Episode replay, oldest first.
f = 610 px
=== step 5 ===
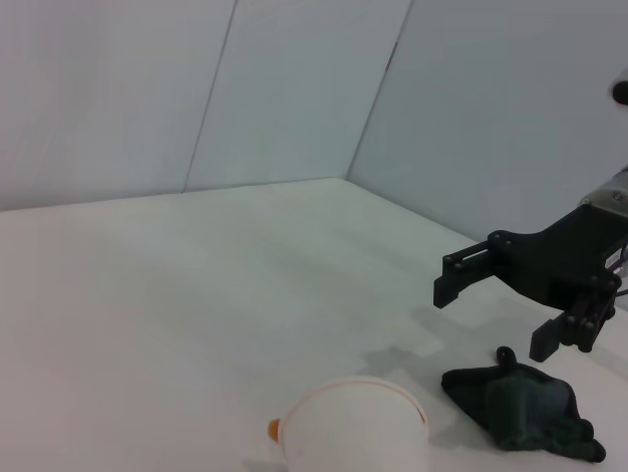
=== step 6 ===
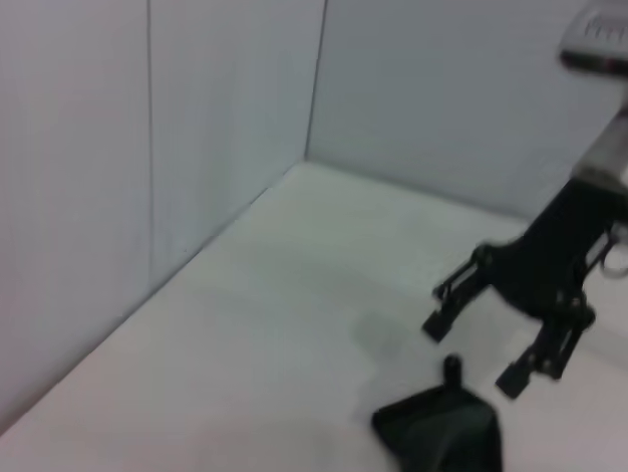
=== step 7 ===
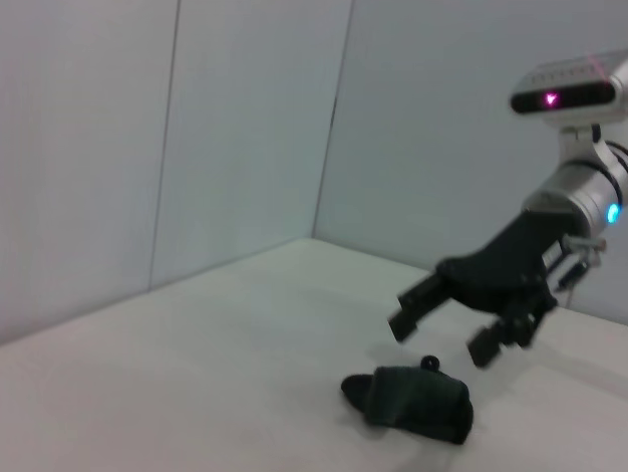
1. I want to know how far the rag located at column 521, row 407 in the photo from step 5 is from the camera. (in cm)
~40.2 cm.
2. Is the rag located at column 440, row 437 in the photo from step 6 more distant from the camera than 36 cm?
Yes.
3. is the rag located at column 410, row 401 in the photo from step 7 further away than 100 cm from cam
No.
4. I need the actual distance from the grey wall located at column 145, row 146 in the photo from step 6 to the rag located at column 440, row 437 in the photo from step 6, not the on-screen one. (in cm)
~33.6 cm.
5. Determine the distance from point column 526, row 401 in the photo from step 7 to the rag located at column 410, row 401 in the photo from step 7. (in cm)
~16.0 cm.
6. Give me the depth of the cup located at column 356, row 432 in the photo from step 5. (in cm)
~26.4 cm.
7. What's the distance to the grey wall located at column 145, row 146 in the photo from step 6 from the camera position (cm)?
~52.7 cm.
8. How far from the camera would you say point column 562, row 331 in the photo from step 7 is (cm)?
~76.4 cm.
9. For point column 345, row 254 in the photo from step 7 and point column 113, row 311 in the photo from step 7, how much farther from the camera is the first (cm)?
~34.2 cm.
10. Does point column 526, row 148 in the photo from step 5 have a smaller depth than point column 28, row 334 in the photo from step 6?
No.
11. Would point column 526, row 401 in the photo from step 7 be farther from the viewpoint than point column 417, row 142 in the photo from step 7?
No.
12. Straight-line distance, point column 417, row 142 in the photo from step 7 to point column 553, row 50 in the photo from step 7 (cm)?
~21.1 cm.
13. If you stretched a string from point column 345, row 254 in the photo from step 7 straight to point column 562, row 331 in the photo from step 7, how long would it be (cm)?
~32.2 cm.
